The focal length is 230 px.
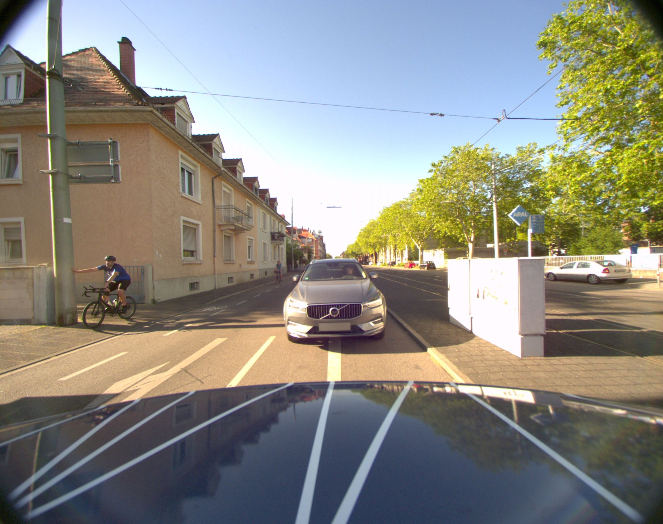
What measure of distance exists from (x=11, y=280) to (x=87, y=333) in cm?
238

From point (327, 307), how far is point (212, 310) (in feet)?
22.9

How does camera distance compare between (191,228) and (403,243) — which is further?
(403,243)

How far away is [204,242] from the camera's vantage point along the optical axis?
42.7ft

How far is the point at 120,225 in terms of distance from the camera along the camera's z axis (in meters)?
9.22

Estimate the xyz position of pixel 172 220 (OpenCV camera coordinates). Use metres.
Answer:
(-7.23, -1.98, 10.48)

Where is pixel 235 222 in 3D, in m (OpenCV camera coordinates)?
(-7.15, -3.11, 17.19)

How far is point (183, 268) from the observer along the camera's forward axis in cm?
1112

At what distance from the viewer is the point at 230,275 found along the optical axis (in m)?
16.0

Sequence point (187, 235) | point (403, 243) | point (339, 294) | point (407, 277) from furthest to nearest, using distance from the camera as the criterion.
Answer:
point (403, 243) > point (407, 277) > point (187, 235) > point (339, 294)

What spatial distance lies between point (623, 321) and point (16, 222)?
19862 mm

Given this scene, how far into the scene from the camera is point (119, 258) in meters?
9.25

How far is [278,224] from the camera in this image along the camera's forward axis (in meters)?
30.1

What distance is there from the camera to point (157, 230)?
31.5ft

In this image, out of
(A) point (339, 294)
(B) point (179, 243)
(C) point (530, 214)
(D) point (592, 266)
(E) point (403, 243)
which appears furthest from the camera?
(E) point (403, 243)

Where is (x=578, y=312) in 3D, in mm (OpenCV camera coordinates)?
(6697, 1309, 6349)

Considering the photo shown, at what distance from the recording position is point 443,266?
41762 millimetres

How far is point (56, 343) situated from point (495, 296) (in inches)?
353

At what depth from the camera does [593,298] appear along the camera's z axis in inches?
334

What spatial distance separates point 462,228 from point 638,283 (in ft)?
70.2

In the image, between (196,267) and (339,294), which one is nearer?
(339,294)

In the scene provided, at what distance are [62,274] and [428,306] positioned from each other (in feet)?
33.3

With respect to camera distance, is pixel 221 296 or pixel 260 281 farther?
pixel 260 281
